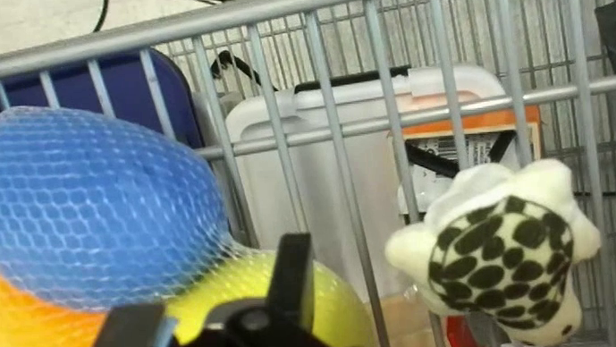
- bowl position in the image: bowl not found
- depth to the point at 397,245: 20.7 centimeters
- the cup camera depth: not found
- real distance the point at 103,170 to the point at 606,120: 76.1 centimeters
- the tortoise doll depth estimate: 18.8 centimeters
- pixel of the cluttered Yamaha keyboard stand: not in frame
